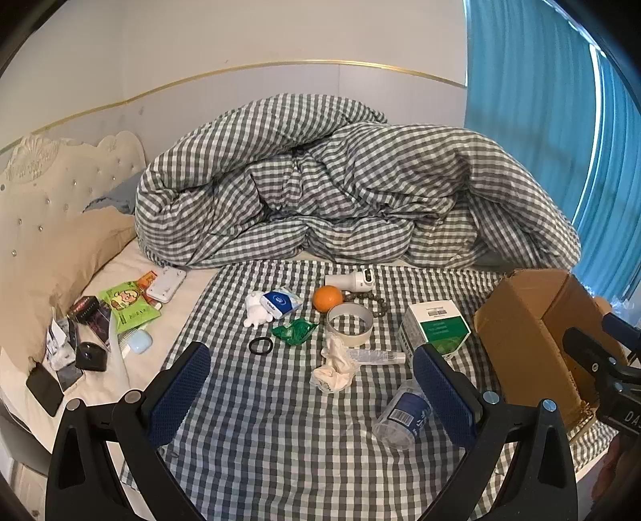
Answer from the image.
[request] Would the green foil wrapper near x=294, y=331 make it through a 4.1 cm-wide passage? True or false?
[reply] false
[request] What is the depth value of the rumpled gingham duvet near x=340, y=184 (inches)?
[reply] approx. 20.1 in
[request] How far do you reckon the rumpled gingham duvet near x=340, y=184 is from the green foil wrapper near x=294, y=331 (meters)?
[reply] approx. 0.321 m
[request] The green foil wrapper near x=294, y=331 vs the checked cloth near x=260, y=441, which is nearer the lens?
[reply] the checked cloth
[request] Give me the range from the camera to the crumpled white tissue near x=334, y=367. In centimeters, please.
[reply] approx. 33.7 cm
